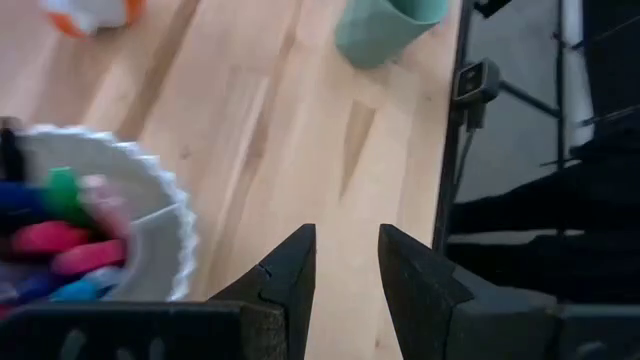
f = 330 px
Operator: As seen from the wrist camera, should the green mug at x=381, y=24 be pushed left or right so that it lines up with the gripper?
Robot: left
Operator: gripper needs to line up with the orange mug at x=78, y=16. which way should it move sideways, left or right?
Robot: left
Operator: To move toward the orange mug at x=78, y=16, should the gripper go up or down in the image?
Robot: up
